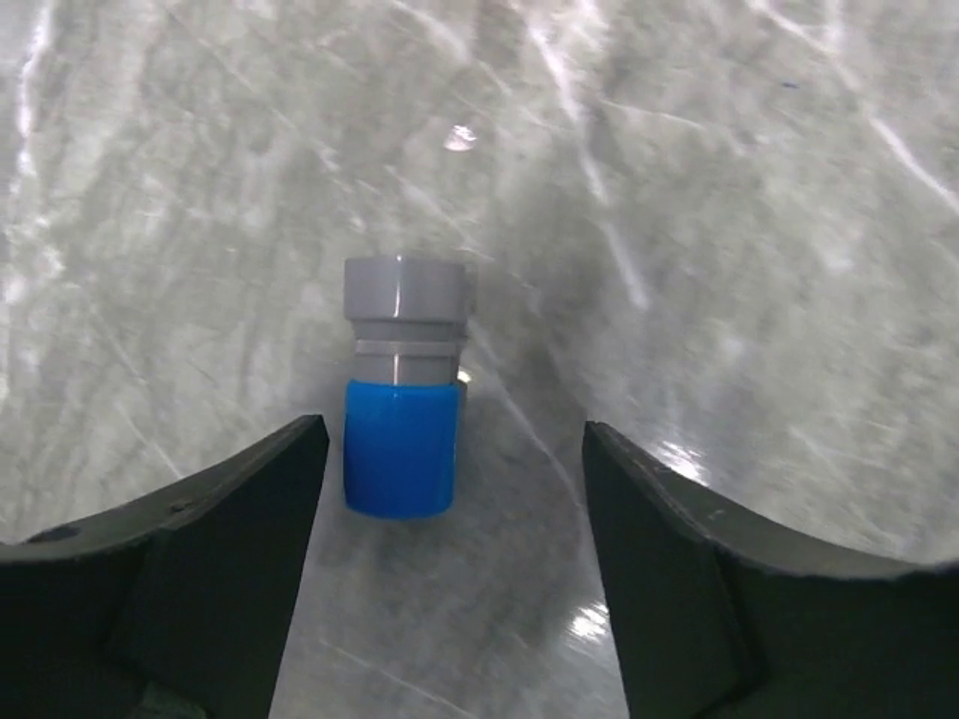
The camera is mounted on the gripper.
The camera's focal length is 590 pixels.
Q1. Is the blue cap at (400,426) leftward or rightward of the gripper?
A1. left

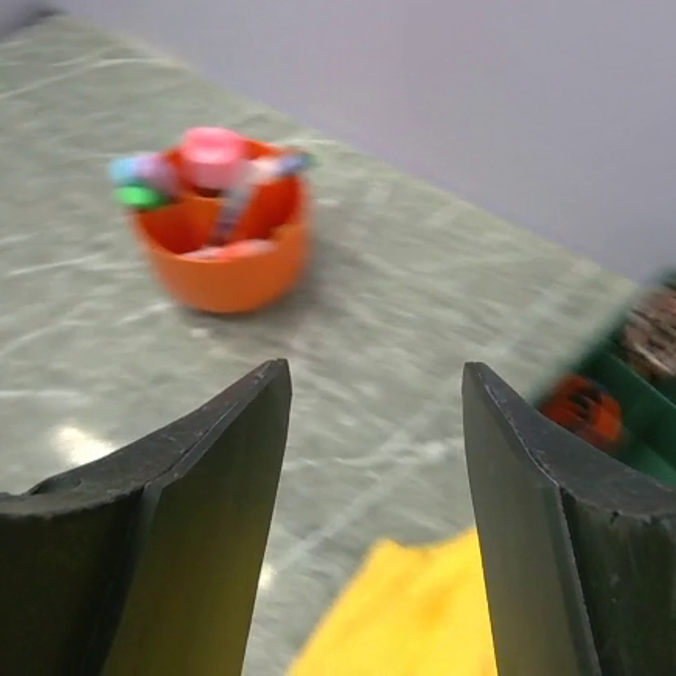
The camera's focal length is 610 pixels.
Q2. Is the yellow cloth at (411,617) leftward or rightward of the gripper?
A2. right

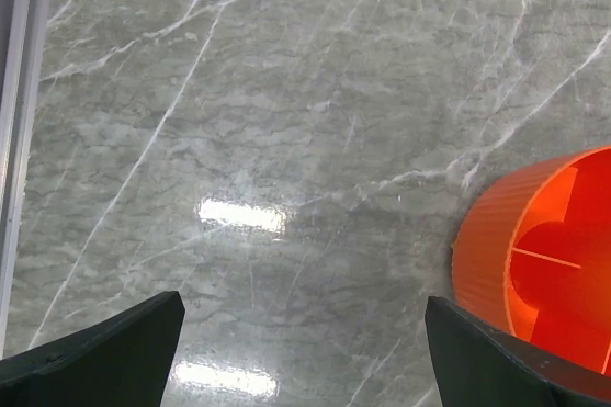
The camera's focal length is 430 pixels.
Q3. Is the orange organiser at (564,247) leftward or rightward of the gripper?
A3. right

